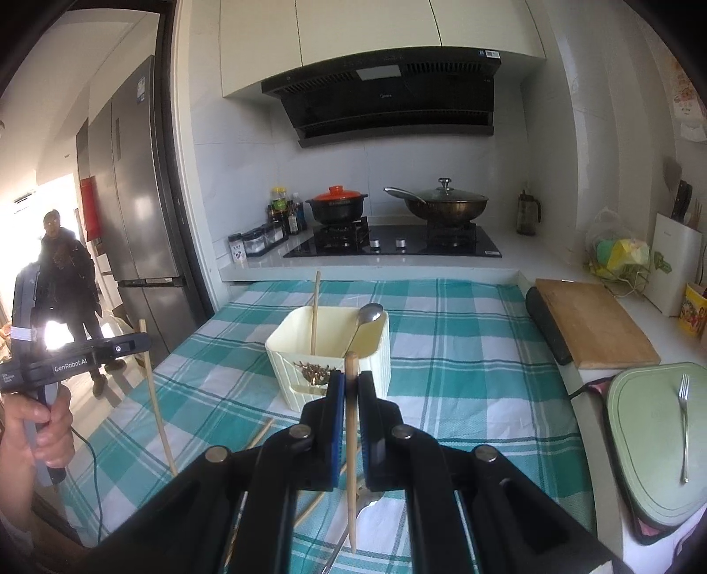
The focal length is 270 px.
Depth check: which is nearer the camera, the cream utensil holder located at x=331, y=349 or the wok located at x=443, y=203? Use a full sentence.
Between the cream utensil holder located at x=331, y=349 and the wok located at x=443, y=203, the one that comes first in depth is the cream utensil holder.
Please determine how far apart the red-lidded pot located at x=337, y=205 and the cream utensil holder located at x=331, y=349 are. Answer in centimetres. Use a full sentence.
The real-world distance between the red-lidded pot located at x=337, y=205 and the cream utensil holder located at x=331, y=349 is approximately 69.4 cm.
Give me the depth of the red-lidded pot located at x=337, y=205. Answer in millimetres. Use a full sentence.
The red-lidded pot located at x=337, y=205 has a depth from the camera of 966 mm.
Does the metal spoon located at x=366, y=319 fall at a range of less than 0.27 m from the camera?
no
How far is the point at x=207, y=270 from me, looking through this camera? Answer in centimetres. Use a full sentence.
The distance from the camera to the point at x=207, y=270 is 90.5 cm.
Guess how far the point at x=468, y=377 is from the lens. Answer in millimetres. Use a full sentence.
The estimated depth of the point at x=468, y=377 from the camera is 420 mm.
